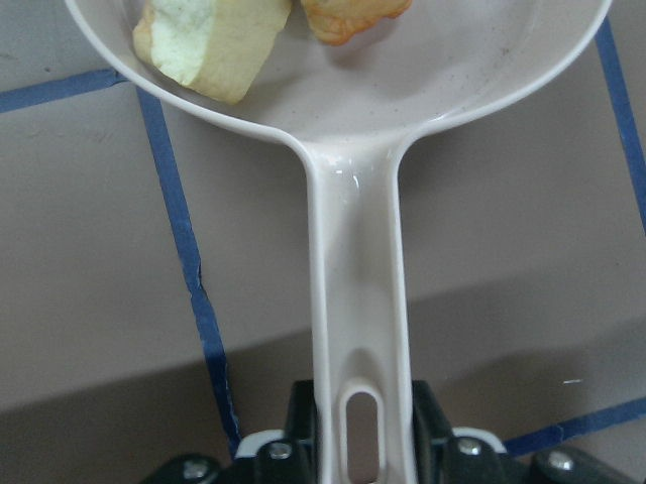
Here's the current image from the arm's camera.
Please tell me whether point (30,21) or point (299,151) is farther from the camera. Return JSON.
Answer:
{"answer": "point (30,21)"}
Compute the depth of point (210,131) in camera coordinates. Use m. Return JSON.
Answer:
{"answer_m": 0.243}
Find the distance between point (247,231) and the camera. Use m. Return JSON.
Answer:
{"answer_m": 0.242}
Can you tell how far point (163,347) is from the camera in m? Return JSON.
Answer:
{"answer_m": 0.239}
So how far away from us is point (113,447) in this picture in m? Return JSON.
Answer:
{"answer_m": 0.237}
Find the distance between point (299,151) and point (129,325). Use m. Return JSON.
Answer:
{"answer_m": 0.142}
